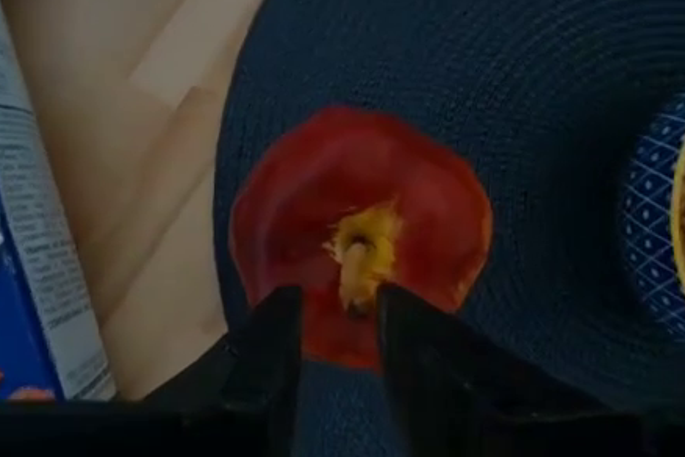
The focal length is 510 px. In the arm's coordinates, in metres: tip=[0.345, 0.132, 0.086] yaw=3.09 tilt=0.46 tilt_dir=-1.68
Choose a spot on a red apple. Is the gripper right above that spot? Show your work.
Red apple: pixel (362, 233)
Going straight down, the gripper lands at: (342, 307)
Error right in the picture ≈ 0.005 m
Error up in the picture ≈ 0.018 m
Picture right, in the arm's axes = (cos(yaw), sin(yaw)) = (cos(3.09), sin(3.09)) = (-0.999, 0.052)
Picture up, in the arm's axes = (-sin(yaw), cos(yaw)) = (-0.052, -0.999)
Move = error right × picture right + error up × picture up = 0.005 × (-0.999, 0.052) + 0.018 × (-0.052, -0.999) = (-0.006, -0.018) m
Target = tip + move = (0.345, 0.132) + (-0.006, -0.018) = (0.339, 0.114) m
Distance to move = √((-0.006)² + (-0.018)²) = 0.019 m
Lined up (within 0.02 m)? 0.019 < 0.02, so yes
